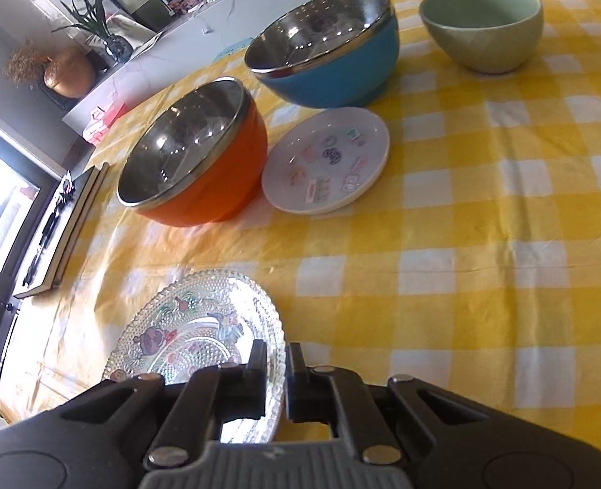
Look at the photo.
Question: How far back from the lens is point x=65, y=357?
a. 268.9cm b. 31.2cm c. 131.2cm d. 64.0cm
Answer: b.

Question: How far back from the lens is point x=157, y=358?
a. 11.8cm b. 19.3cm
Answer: b.

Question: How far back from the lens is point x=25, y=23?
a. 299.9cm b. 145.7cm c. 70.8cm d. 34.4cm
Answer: b.

